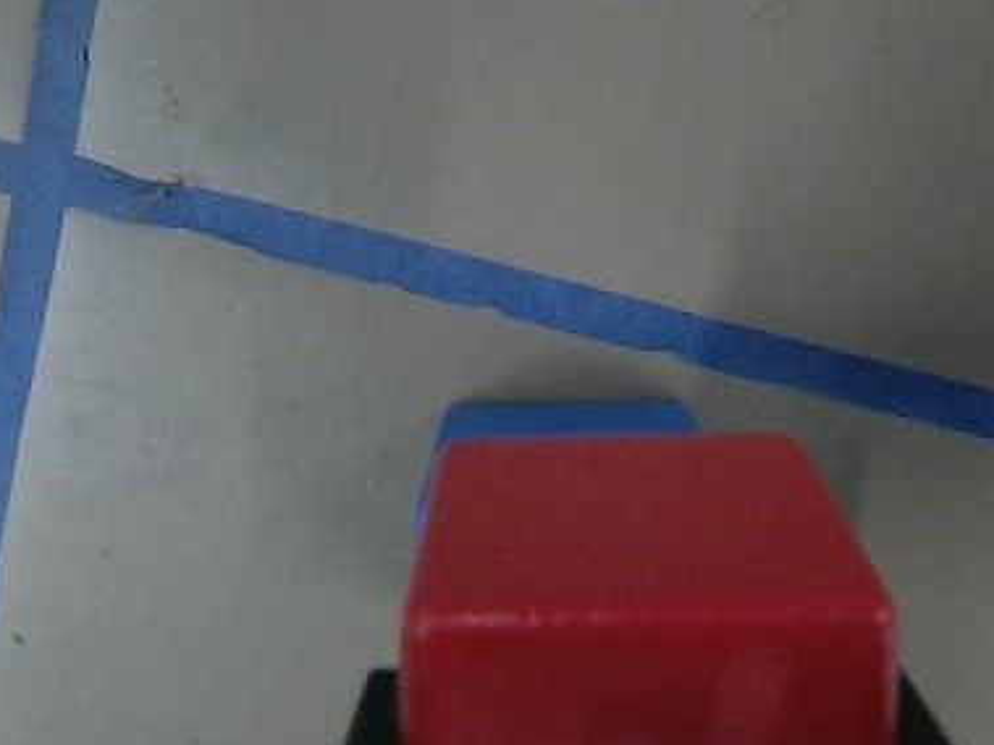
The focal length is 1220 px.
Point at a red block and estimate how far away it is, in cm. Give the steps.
Location: (649, 644)
Opposite edges: (402, 678), (895, 678)
Size in the image = 895 − 402 = 493 px
Real size ≈ 5.0 cm
Distance = focal length × real size ÷ size in the image = 1220 × 5.0 ÷ 493 = 12.4 cm
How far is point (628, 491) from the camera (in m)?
0.152
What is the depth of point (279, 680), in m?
0.250
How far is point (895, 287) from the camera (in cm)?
23.2
